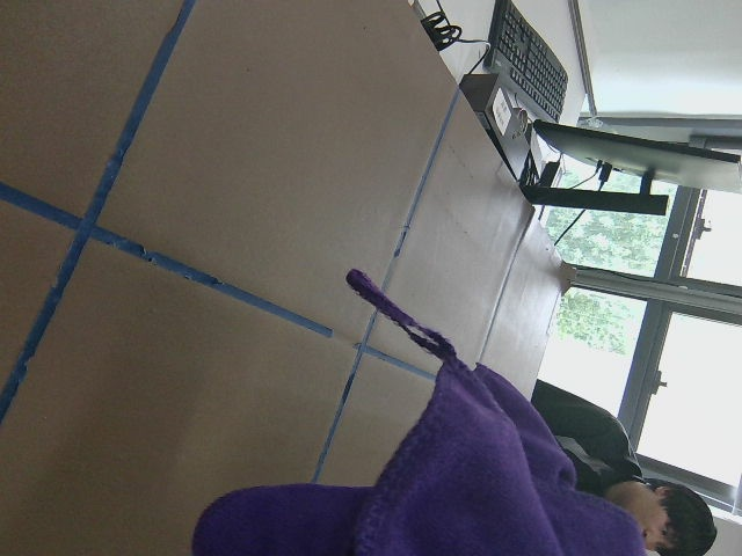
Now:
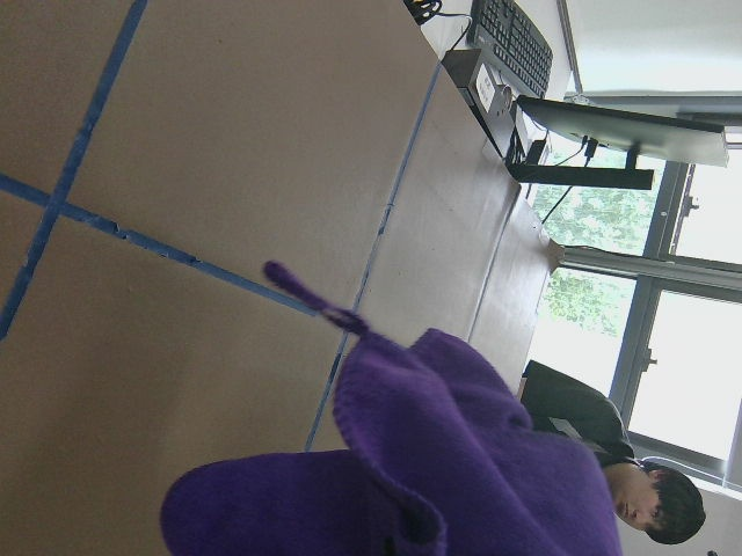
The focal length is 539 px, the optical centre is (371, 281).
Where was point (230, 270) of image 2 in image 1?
[249, 291]
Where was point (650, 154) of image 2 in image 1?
[665, 180]
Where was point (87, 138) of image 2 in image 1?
[118, 163]
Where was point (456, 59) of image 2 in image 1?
[473, 83]
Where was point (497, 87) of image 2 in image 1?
[513, 110]
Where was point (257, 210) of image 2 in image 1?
[278, 232]
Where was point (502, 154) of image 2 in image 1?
[516, 176]
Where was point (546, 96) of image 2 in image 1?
[561, 119]
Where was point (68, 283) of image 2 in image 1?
[95, 304]
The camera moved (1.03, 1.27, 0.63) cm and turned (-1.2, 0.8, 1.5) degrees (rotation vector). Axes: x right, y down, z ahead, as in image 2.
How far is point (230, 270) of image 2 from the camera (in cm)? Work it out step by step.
Same point in image 1: (249, 291)
Lens distortion: small
Corrected for the turn = (249, 291) rotated by (1.2, -0.8, -1.5) degrees = (241, 283)
Disparity in y = 283 - 270 = 13 px
Pixels from centre = 283 - 281 = 2 px
Depth = (focal length * move down - pixels from centre * move ahead) / disparity = (539 * 1.27 - 2 * 0.63) / 13 = (684.53 - 1.26) / 13 = 683.27 / 13 = 52.6 cm
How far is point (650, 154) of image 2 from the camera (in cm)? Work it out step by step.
Same point in image 1: (665, 180)
Lens distortion: small
Corrected for the turn = (665, 180) rotated by (1.2, -0.8, -1.5) degrees = (654, 162)
Disparity in y = 162 - 154 = 8 px, too small to triangulate
Estimated depth ≈ 105.4 cm
